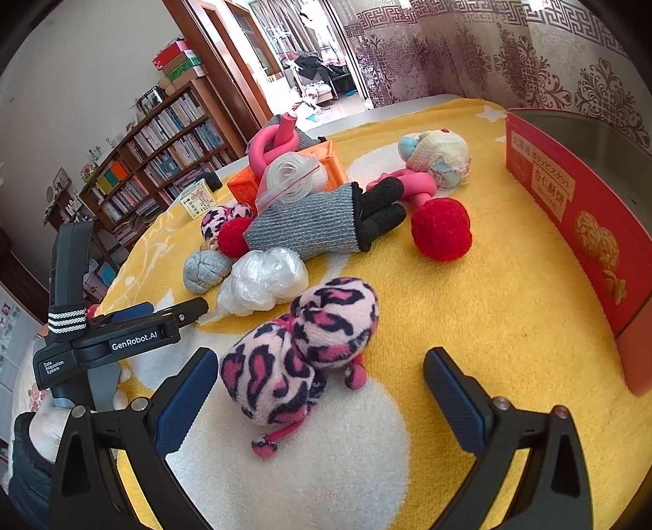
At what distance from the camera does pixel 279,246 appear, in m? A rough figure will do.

0.17

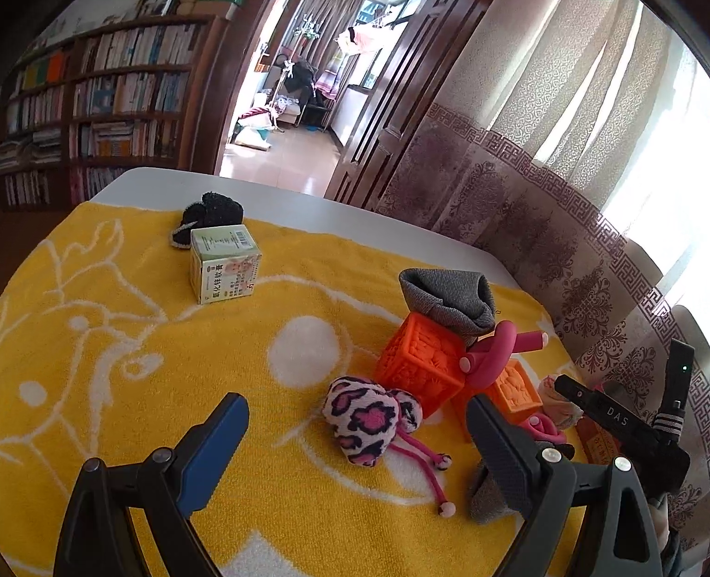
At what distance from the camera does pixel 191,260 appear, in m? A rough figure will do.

0.20

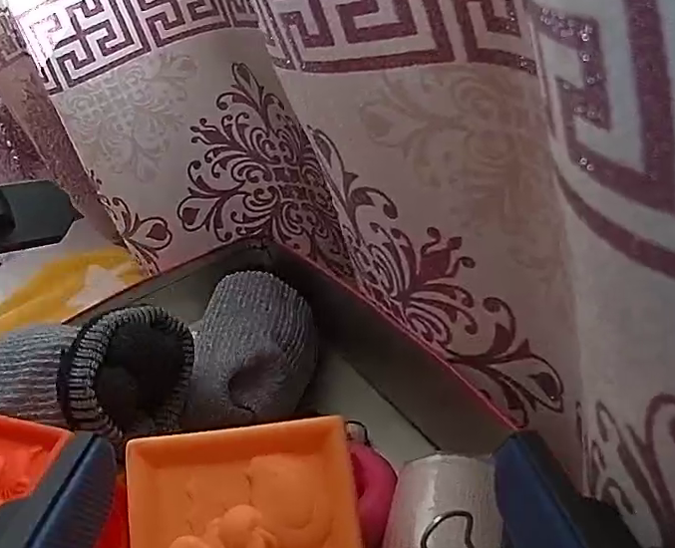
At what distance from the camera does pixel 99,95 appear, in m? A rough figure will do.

0.29

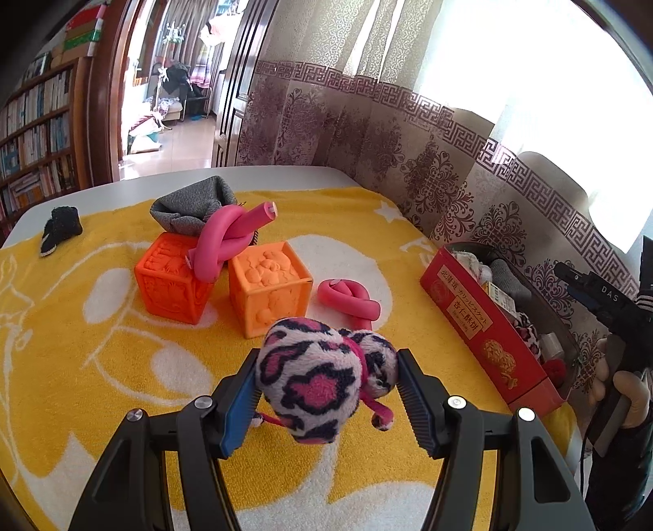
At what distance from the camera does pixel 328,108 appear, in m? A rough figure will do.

0.47

